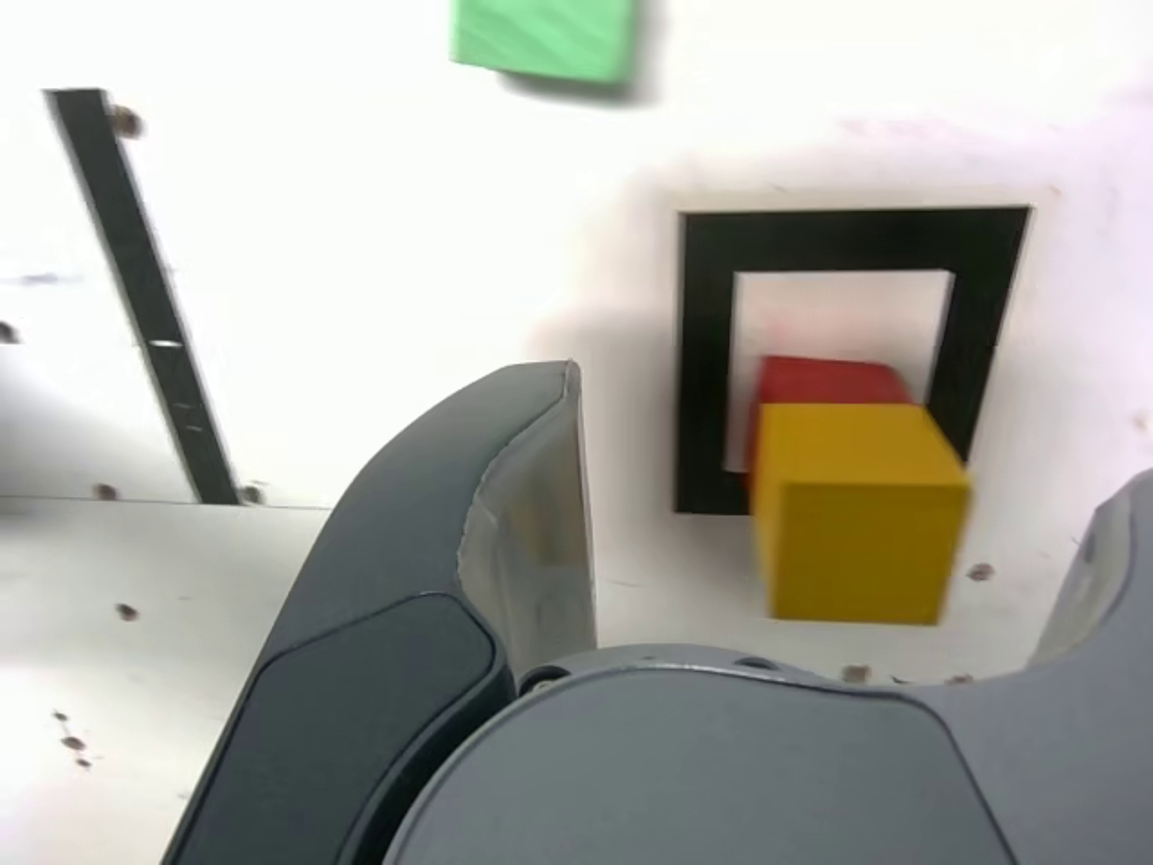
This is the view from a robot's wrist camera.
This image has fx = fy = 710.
Operator: Suppose the picture is rotated 270 degrees clockwise. Is the narrow black strip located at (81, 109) then in the top or bottom half?
Robot: bottom
Operator: Which direction, left or right, must x grow across the image so that the small matte yellow cube located at (858, 485) gets a larger x than the narrow black strip?
Robot: right
Operator: If you slide a sheet of paper down over the printed photo from its top edge, which of the small matte yellow cube located at (858, 485) or the narrow black strip gets hidden first?
Robot: the narrow black strip
